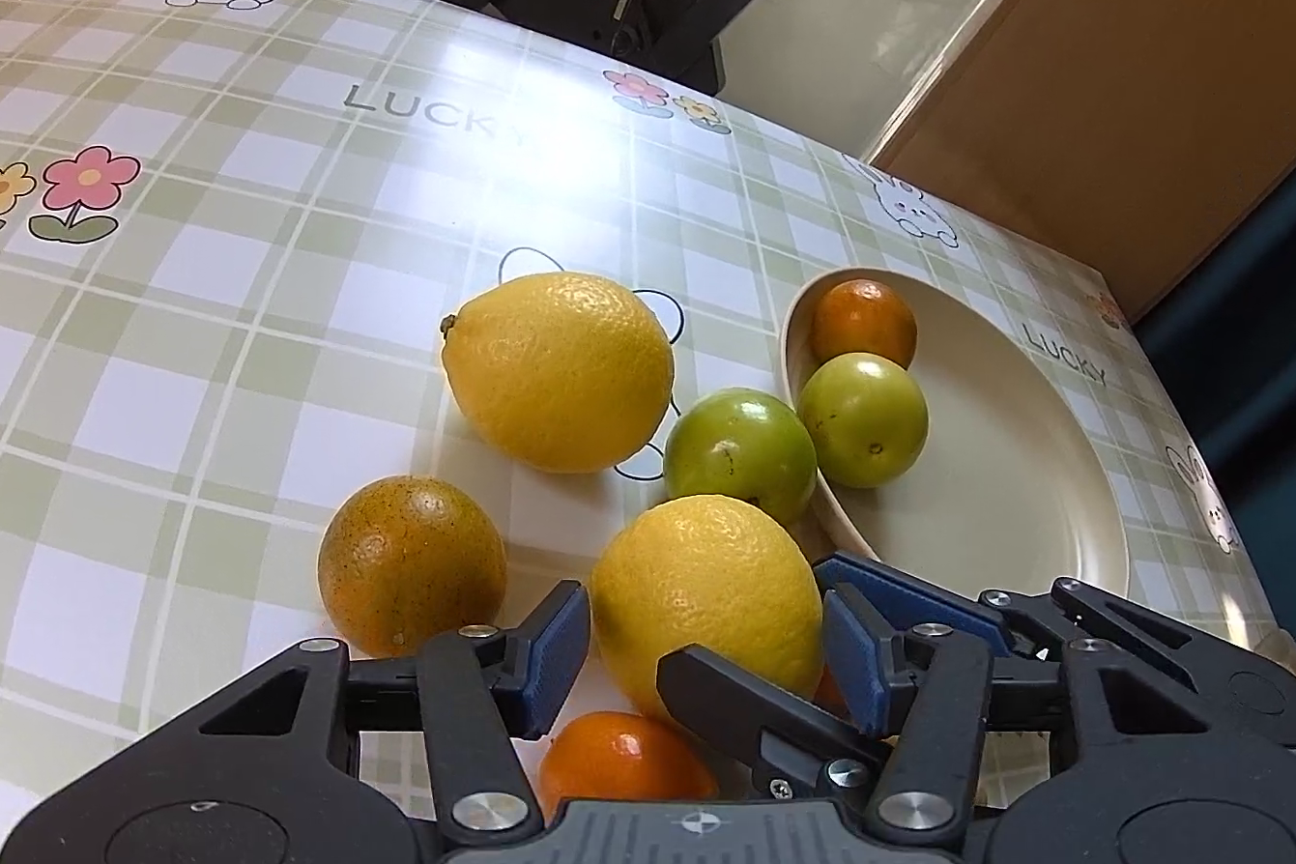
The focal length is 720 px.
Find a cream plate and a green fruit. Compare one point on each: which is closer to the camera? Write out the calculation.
Cream plate: pixel (1036, 472), depth ≈ 32.5 cm
Green fruit: pixel (740, 451), depth ≈ 19.4 cm
Depths: 19.4 < 32.5
Closer: green fruit
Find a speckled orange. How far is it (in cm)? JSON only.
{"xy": [413, 563], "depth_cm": 13.4}
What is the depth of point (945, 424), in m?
0.31
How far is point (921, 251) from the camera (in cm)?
42.0
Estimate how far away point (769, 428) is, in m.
0.20
